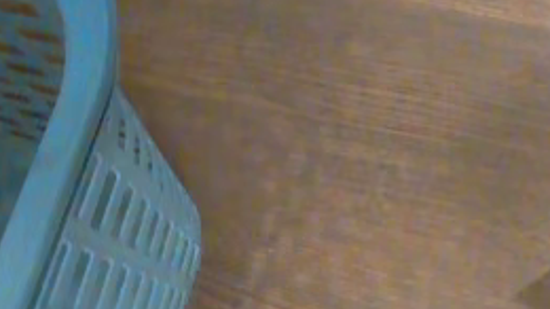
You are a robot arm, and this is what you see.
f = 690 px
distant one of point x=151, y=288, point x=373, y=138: Point x=373, y=138
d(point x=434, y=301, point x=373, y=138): 12.8 centimetres
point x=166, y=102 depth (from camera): 55.6 centimetres
